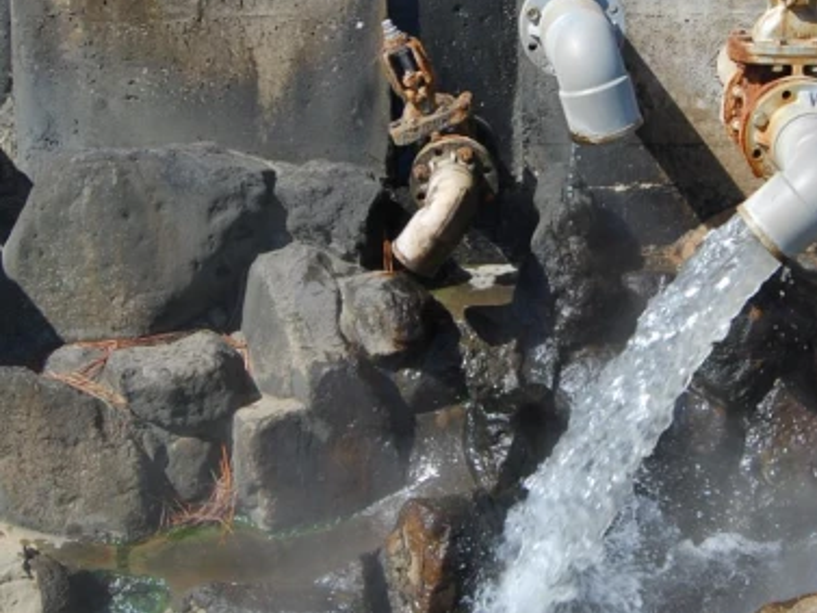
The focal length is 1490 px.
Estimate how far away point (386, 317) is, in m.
4.754
